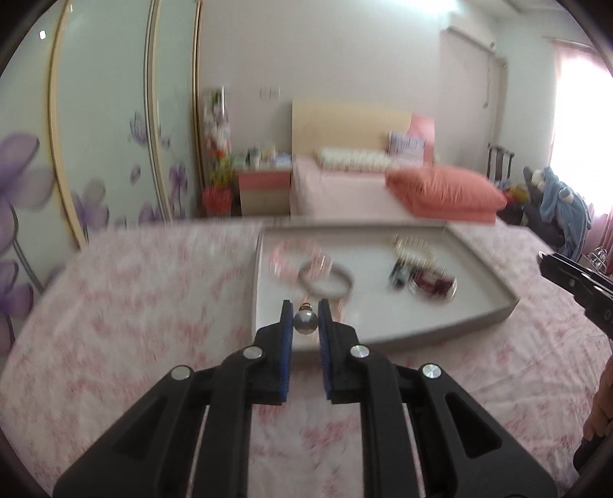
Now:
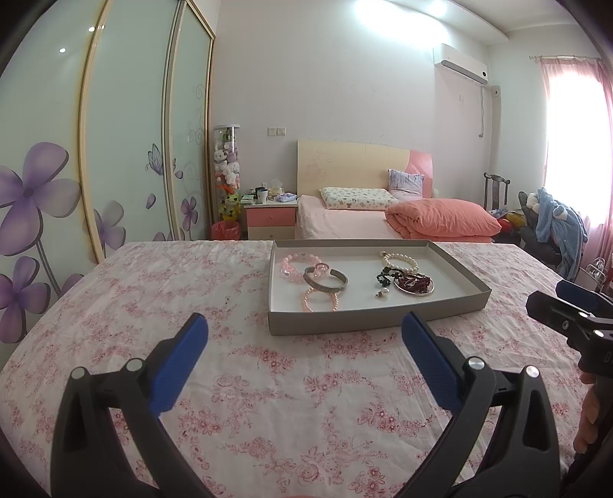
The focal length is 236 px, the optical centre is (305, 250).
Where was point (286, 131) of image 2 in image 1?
[280, 91]
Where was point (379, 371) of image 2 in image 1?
hidden
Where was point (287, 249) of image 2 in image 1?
[278, 235]
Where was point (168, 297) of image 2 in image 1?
[135, 307]
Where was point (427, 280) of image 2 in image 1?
[449, 282]
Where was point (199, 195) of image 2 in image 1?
[188, 161]
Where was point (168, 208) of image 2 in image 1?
[154, 178]
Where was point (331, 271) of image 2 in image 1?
[334, 266]
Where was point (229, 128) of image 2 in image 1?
[218, 90]
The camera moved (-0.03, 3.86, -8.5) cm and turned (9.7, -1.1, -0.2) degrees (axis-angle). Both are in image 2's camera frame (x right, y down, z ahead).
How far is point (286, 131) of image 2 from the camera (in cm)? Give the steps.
Match in image 1: (280, 91)
Lens distortion: too large to triangulate
Depth ≈ 207.2 cm
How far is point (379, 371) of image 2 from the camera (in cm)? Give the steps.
Match in image 1: hidden, so can't triangulate
Depth ≈ 20.8 cm
